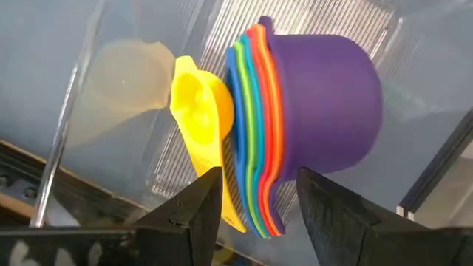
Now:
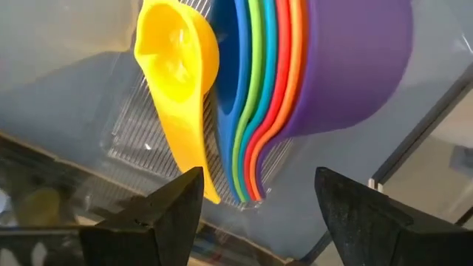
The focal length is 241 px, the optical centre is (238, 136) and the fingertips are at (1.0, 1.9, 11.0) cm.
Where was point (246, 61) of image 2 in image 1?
[243, 116]
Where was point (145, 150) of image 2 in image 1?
[181, 186]
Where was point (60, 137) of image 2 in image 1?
[116, 177]
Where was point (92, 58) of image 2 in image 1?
[139, 115]
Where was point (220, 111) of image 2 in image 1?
[235, 159]
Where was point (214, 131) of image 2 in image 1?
[234, 176]
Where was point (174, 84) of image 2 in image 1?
[200, 132]
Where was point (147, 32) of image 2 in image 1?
[179, 92]
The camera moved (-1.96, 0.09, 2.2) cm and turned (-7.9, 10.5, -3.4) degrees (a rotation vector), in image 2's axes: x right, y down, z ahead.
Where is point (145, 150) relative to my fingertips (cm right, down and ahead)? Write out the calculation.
Same point in image 1: (181, 186)
Lens distortion: small
With the camera's turn undone = (181, 186) rotated by (7.9, -10.5, 3.4) degrees = (131, 149)
Shift in x = 131 - 145 = -14 px
Pixels from centre = 131 - 238 = -107 px
Depth = (focal length * move right - pixels from centre * move ahead) / shift = (241 * (-1.96) - (-107) * 2.2) / (-14) = (-472.36 - (-235.4)) / (-14) = -236.96 / (-14) = 16.9 cm
Right of the camera = (x - centre x) * depth / focal length = (145 - 238) * 16.9 / 241 = -6.5 cm
Down from the camera = (y - centre y) * depth / focal length = (150 - 136) * 16.9 / 241 = 1.0 cm
From the fingertips = (right, down, depth) - fingertips = (-6.5, 1.0, 16.9) - (1.0, 1.9, 11.0) = (-7.5, -0.9, 5.9) cm
If I closed now, would that point be between the fingertips? no
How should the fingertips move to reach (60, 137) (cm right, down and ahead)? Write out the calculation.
Same point in image 1: (116, 177)
Lens distortion: small
With the camera's turn undone = (116, 177) rotated by (7.9, -10.5, 3.4) degrees = (55, 137)
Shift in x = 55 - 60 = -5 px, too small to triangulate
Estimated depth: about 16.3 cm
Right of the camera: about -12.3 cm
Down from the camera: about 0.0 cm
From the fingertips = (right, down, depth) - fingertips = (-12.3, 0.0, 16.3) - (1.0, 1.9, 11.0) = (-13.3, -1.9, 5.3) cm
If I closed now, would that point be between the fingertips? no
